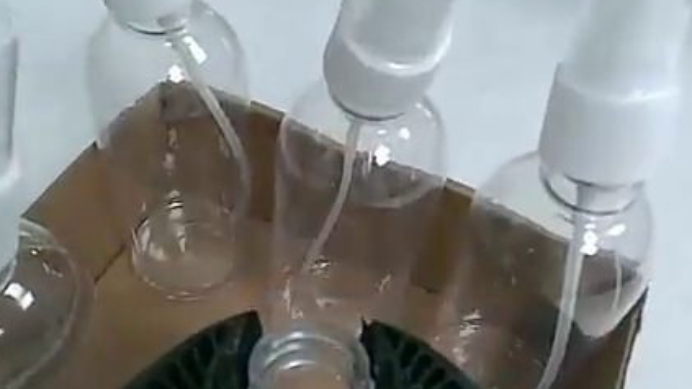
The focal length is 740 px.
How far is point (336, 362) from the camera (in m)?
0.129
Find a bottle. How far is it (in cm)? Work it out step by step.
Position in the image: (169, 93)
Edge pixels: (87, 79), (241, 52)
Size in pixels = √((241 - 87)² + (79 - 52)²) = 156 px
True size ≈ 3.9 cm
Depth = focal length · true size / size in pixels = 740 · 3.9 / 156 = 18.5 cm
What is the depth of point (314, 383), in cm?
12.9
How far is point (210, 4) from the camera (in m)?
0.335
